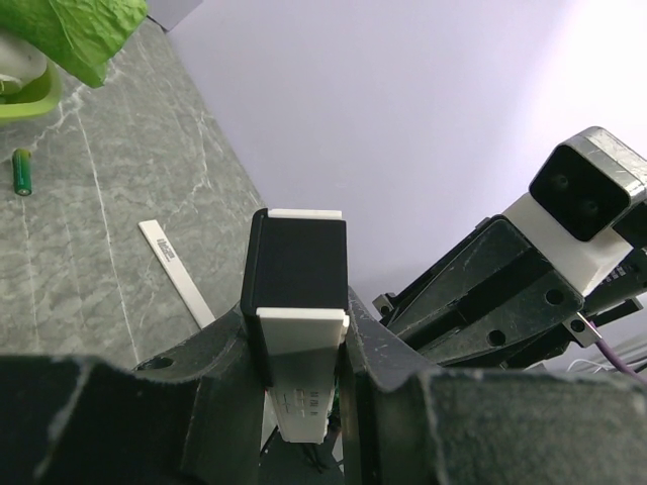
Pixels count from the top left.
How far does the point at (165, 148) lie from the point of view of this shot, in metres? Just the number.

0.56

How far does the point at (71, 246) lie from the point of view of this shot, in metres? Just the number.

0.33

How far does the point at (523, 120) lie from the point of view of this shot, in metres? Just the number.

0.70

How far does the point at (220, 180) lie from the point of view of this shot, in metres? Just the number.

0.67

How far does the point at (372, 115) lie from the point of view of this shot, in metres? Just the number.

0.76

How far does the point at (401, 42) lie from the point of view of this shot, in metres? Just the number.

0.73

